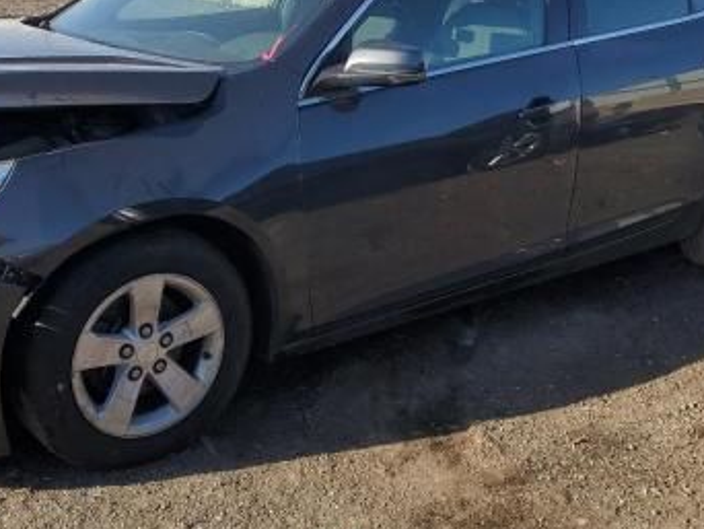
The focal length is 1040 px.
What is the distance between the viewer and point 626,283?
4.96 meters

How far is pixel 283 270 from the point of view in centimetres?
327

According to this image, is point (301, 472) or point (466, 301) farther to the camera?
point (466, 301)

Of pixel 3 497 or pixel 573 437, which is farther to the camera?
pixel 573 437

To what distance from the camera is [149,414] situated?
3.19 metres

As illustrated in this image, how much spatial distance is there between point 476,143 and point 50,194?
1.55 meters

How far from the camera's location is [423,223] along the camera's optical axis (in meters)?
3.59

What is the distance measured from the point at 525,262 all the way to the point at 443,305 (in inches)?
16.2

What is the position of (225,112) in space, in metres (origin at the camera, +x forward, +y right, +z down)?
(3.11, -0.38, -0.46)

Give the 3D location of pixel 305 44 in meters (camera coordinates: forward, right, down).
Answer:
(3.32, -0.15, -0.71)

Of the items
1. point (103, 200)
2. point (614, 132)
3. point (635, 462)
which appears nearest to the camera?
point (103, 200)

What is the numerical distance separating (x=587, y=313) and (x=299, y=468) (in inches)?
70.8

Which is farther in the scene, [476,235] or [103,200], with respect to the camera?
[476,235]

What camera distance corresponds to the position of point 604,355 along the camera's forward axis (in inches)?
165

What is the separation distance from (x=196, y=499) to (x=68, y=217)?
3.03ft

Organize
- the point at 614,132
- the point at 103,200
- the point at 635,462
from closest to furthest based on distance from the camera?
the point at 103,200 → the point at 635,462 → the point at 614,132

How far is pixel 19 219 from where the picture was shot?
8.92ft

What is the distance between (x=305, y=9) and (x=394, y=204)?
0.72 meters

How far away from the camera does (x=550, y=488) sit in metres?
3.25

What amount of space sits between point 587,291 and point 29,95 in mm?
2886

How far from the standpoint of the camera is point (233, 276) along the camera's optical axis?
319 centimetres

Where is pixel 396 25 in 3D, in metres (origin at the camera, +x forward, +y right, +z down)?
(3.56, 0.15, -0.82)

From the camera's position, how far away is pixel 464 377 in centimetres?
393
